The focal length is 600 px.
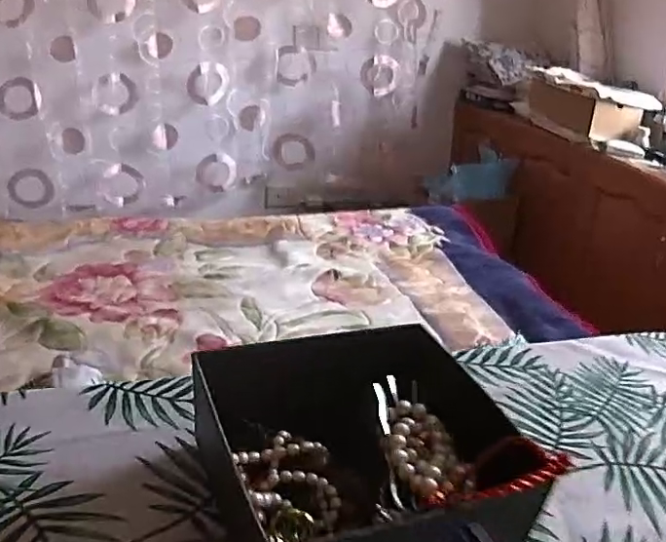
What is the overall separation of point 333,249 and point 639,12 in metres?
1.515

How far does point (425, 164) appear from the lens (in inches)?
91.50

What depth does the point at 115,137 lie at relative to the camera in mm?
1916

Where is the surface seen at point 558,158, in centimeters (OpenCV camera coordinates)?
(72.4, -36.9, 179.4)

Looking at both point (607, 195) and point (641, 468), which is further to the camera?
point (607, 195)

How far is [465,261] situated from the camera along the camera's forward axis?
1344 mm

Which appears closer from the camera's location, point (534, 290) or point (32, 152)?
point (534, 290)

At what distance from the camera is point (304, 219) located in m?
1.446

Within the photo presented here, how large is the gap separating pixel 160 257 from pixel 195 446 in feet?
3.219

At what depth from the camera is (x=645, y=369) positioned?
0.424 meters

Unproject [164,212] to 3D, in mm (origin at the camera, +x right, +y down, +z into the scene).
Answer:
(-594, -215, 2078)

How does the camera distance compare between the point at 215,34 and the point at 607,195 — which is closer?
the point at 607,195

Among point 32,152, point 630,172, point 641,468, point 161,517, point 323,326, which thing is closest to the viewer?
point 161,517

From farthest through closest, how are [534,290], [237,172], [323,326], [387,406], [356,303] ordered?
[237,172], [534,290], [356,303], [323,326], [387,406]

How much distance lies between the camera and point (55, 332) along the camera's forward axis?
2.933ft

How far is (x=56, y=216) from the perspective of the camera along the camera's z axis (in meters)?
1.938

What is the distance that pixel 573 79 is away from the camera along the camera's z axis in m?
1.745

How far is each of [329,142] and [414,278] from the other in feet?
3.463

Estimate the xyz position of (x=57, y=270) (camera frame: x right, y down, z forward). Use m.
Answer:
(-0.559, -0.012, 1.139)

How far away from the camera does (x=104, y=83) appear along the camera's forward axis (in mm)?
1833

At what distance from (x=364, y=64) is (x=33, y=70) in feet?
3.739

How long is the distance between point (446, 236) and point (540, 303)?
13.81 inches

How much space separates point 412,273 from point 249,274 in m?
0.340
